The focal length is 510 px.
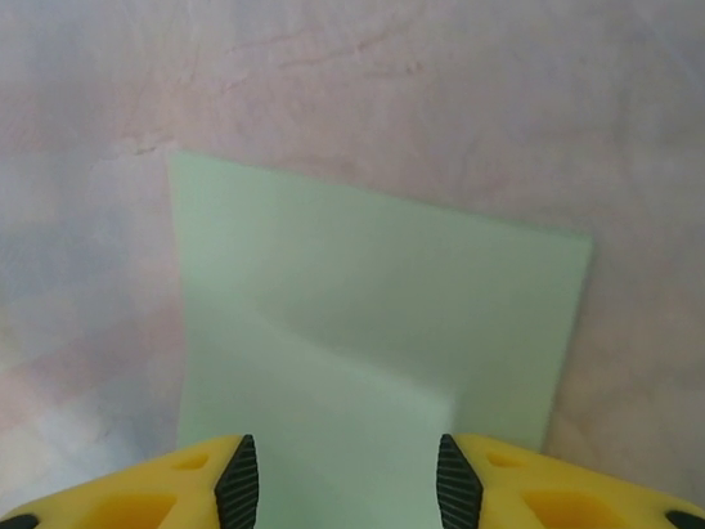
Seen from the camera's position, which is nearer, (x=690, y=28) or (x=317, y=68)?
(x=690, y=28)

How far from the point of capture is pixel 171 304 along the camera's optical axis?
14.1 centimetres

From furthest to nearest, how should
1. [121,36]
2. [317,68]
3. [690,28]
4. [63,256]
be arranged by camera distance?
[63,256]
[121,36]
[317,68]
[690,28]

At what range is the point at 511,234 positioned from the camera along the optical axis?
0.270 ft

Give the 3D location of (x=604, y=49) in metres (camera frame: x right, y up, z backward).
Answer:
(0.034, 0.029, -0.068)

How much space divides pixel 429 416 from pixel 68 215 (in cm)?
12.9

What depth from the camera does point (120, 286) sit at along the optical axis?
15.3 centimetres

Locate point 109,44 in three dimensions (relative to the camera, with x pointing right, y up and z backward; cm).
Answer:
(-6.0, 5.5, -12.4)

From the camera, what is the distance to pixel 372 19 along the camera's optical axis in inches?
3.34

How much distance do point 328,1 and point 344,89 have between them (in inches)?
0.58

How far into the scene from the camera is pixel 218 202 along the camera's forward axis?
0.388 feet

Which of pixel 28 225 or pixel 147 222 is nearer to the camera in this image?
pixel 147 222

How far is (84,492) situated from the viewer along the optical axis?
67 millimetres

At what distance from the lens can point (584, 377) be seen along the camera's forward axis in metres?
0.082

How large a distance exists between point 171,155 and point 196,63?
24 mm

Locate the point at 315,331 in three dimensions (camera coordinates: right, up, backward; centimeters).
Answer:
(-0.8, -1.5, -11.3)

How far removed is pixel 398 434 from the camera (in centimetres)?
10.8

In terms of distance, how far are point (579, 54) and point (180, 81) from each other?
84 millimetres

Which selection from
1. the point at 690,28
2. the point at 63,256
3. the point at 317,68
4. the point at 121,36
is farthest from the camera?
the point at 63,256

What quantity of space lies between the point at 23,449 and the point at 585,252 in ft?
0.936

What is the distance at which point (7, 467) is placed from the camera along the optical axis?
27.8 cm

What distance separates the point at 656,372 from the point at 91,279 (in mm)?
157

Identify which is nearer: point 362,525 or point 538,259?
point 538,259
